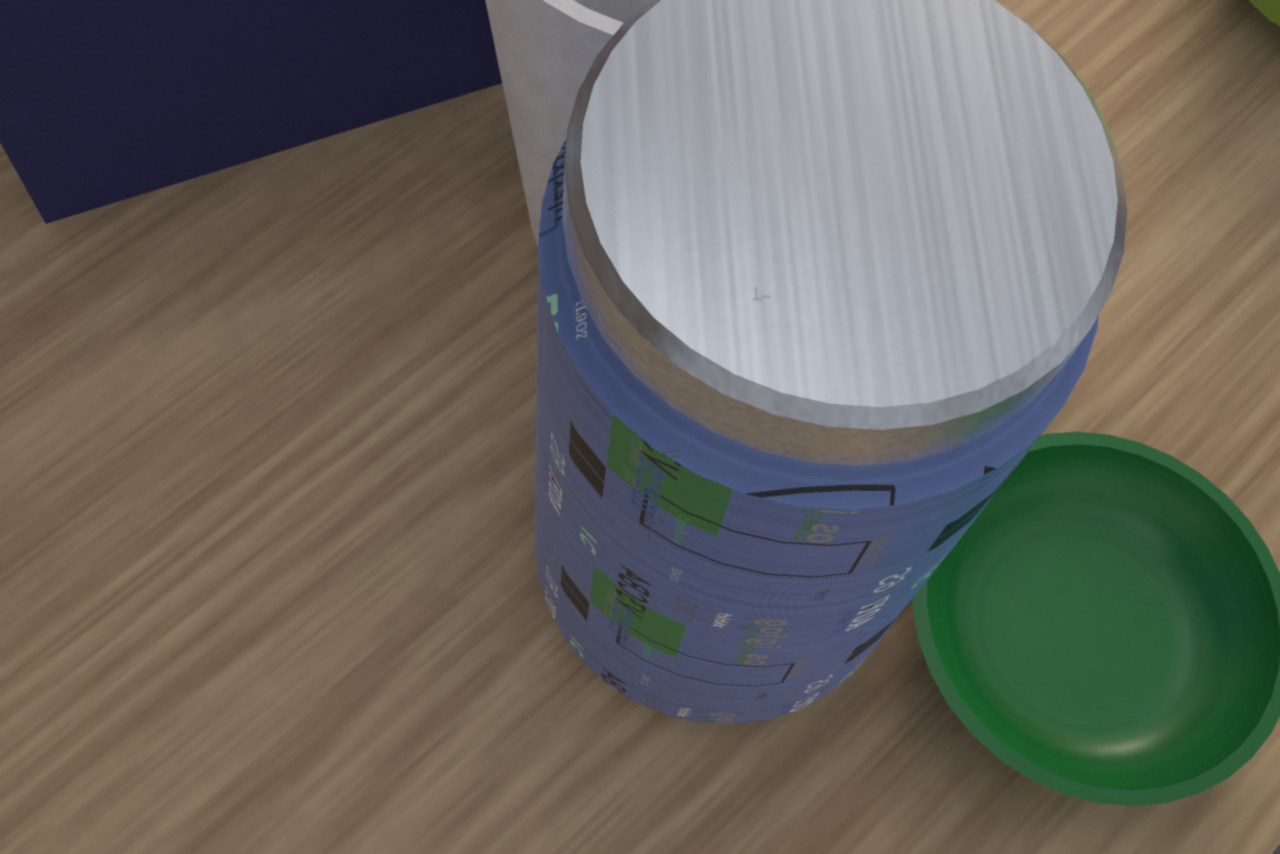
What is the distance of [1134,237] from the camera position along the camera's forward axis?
0.361 metres

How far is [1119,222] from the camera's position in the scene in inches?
7.32

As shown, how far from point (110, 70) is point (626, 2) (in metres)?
0.111

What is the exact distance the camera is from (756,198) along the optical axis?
0.600 ft

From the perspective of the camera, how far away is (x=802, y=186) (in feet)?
0.604

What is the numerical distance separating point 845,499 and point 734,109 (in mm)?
52

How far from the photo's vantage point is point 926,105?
0.625 feet

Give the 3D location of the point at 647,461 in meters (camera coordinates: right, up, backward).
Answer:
(0.001, -0.005, -0.195)

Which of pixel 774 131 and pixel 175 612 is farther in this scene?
pixel 175 612

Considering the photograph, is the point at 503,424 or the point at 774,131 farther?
the point at 503,424

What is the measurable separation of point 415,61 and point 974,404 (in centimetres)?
21.1

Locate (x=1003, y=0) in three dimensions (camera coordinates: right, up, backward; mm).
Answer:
(96, 112, -389)

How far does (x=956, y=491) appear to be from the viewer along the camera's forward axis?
0.192m

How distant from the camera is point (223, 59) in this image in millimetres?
318

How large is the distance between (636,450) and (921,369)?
0.133ft

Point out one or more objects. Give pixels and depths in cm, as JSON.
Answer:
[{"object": "jar", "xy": [800, 327], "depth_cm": 17.6}]

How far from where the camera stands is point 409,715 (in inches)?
11.87

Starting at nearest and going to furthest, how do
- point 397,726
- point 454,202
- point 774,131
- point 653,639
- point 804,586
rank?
1. point 774,131
2. point 804,586
3. point 653,639
4. point 397,726
5. point 454,202
